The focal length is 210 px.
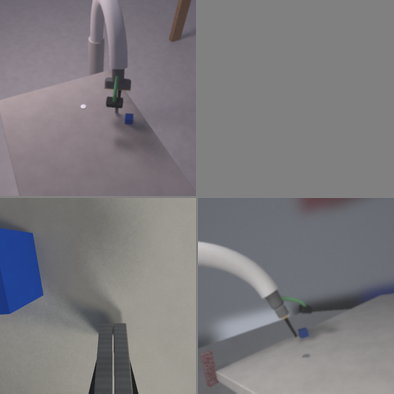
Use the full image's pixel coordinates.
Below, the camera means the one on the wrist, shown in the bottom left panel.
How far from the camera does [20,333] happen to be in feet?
0.39

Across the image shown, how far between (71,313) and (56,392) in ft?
0.17

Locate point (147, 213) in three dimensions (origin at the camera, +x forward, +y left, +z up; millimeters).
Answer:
(94, -23, 38)

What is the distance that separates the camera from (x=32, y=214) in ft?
0.33

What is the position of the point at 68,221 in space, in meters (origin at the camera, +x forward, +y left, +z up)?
(0.100, 0.014, 0.036)

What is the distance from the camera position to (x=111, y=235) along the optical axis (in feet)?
0.32

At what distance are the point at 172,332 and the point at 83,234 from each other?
67 mm

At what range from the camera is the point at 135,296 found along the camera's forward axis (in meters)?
0.10

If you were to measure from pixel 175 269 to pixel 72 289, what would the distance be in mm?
53

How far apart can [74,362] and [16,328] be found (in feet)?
0.12

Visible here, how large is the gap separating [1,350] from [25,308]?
3.1cm

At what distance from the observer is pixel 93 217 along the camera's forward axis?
98mm

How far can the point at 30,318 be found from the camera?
115mm

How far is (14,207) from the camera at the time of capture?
0.10 m

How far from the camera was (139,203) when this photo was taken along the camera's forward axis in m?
0.09

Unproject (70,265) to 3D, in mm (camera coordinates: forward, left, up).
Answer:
(105, 14, 16)

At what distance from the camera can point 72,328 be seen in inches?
4.43
